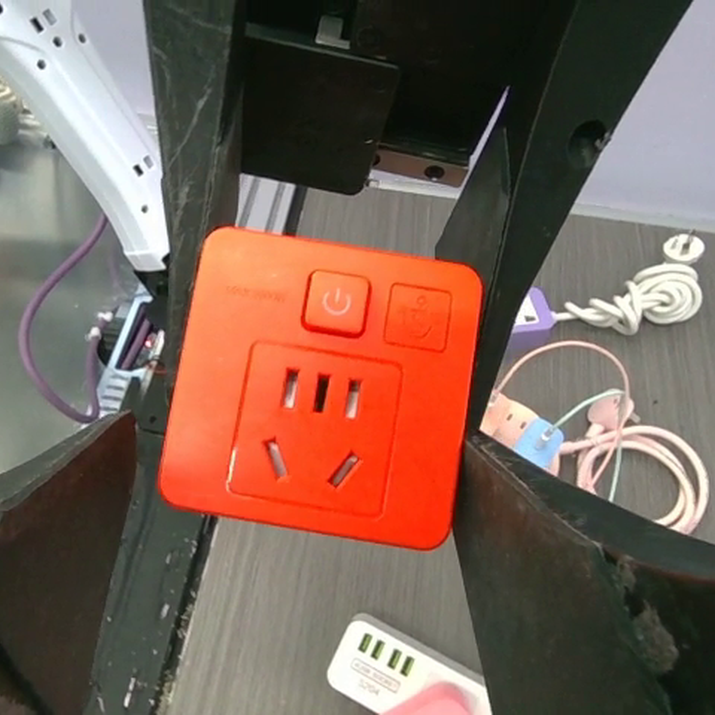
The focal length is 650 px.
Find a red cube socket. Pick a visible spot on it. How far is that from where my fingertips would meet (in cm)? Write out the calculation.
Where the fingertips would meet: at (288, 432), depth ≈ 14.9 cm
Red cube socket: at (326, 361), depth ≈ 12.9 cm
Forward = object depth - fingertip depth = 12.9 - 14.9 = -2.0 cm
Right of the fingertips ≈ 0.8 cm
Down from the fingertips ≈ -1.6 cm
Distance = √(forward² + right² + down²) = √((-2.0)² + 0.8² + (-1.6)²) = 2.7 cm
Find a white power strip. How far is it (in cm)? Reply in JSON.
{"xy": [388, 666], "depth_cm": 43.4}
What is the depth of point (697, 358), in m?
0.606
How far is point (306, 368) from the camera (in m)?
0.129
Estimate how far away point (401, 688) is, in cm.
43.2
